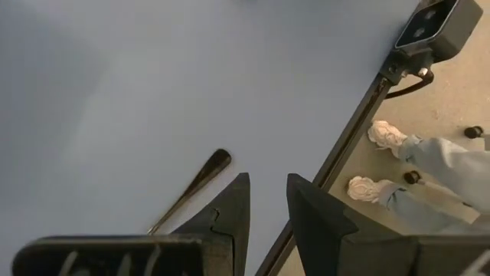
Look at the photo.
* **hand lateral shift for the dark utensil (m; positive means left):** 0.036
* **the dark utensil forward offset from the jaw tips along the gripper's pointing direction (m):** 0.108
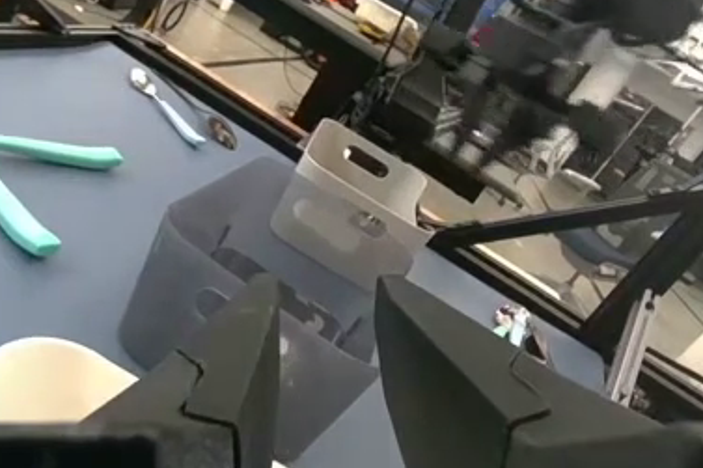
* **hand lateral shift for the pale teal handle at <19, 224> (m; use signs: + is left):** 0.163
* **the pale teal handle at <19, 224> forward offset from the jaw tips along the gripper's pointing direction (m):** 0.233
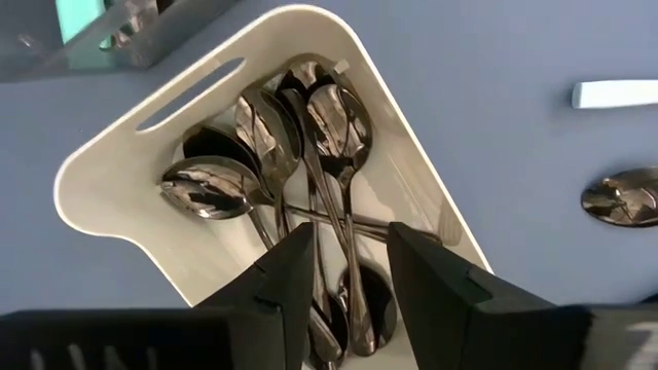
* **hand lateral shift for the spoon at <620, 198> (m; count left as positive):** -0.168
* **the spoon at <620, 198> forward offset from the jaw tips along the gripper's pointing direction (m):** 0.092
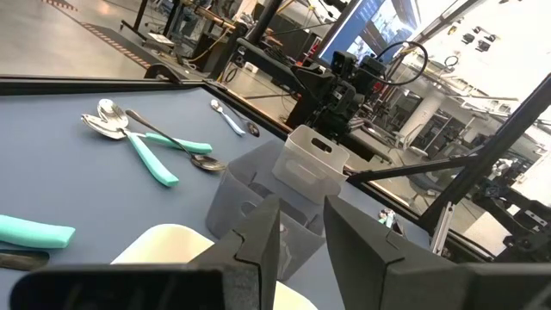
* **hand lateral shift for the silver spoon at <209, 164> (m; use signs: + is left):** 0.123
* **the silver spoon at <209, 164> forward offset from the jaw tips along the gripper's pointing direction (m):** 0.327
